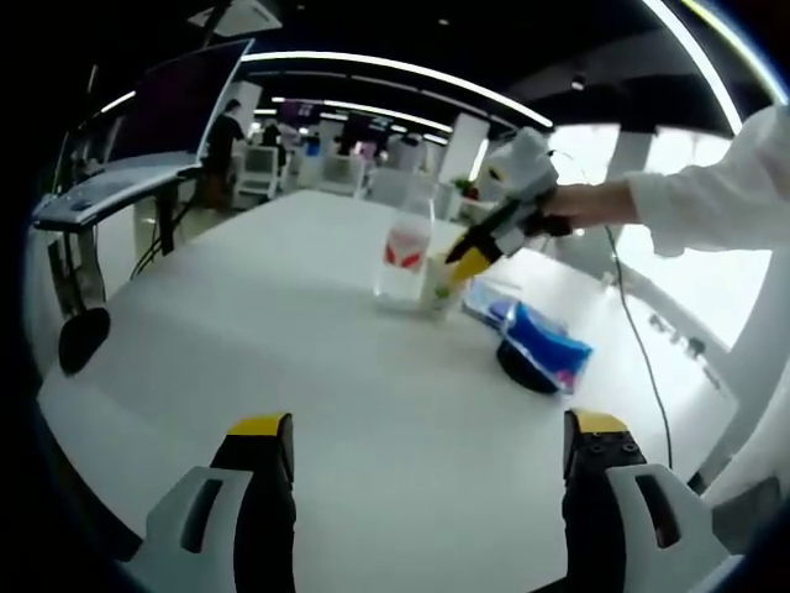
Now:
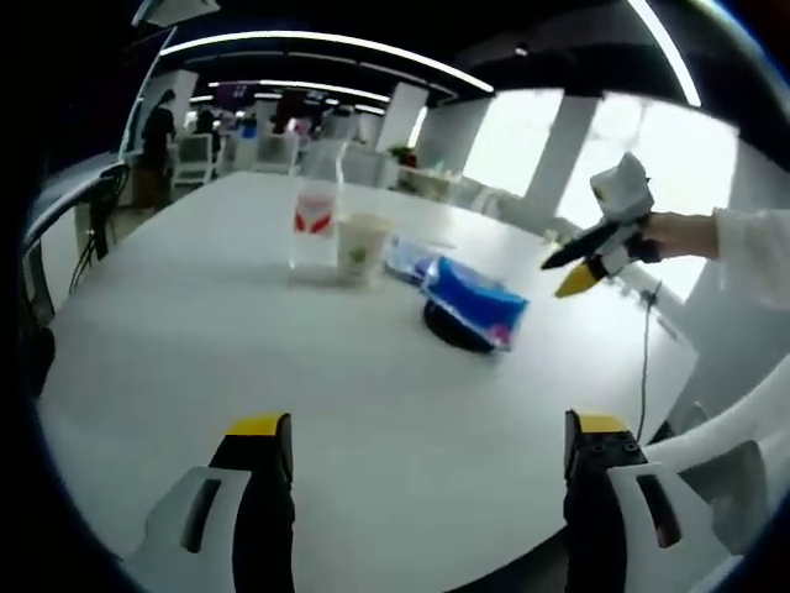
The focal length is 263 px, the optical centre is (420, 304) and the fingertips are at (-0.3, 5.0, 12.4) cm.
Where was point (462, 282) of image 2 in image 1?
[535, 327]
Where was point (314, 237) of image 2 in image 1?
[402, 271]
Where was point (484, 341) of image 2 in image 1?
[551, 384]
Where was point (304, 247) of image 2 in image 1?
[391, 279]
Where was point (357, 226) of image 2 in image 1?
[442, 265]
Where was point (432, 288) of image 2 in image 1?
[510, 332]
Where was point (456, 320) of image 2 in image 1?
[529, 363]
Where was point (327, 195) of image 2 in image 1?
[419, 234]
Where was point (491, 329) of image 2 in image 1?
[558, 373]
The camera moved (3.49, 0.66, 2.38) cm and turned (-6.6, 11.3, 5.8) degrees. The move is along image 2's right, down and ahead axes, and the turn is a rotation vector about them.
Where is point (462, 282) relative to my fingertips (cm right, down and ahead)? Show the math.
In image 1: (535, 327)
Lens distortion: too large to triangulate
Depth by eye ≈ 32.0 cm
Right of the camera = (x - centre x) · depth / focal length = (462 - 420) · 32.0 / 263 = 5.1 cm
Down from the camera = (y - centre y) · depth / focal length = (282 - 304) · 32.0 / 263 = -2.7 cm
From the fingertips = (right, down, depth) - fingertips = (5.1, -2.7, 32.0) - (-0.3, 5.0, 12.4) = (5.4, -7.7, 19.6) cm
Between the fingers? no
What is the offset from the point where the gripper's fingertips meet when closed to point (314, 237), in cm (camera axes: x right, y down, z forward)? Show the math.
In image 1: (402, 271)
Lens distortion: too large to triangulate
Depth by eye ≈ 28.9 cm
Right of the camera ≈ -12.7 cm
Down from the camera ≈ -7.9 cm
From the fingertips = (right, down, depth) - fingertips = (-12.7, -7.9, 28.9) - (-0.3, 5.0, 12.4) = (-12.4, -12.9, 16.5) cm
Between the fingers? no
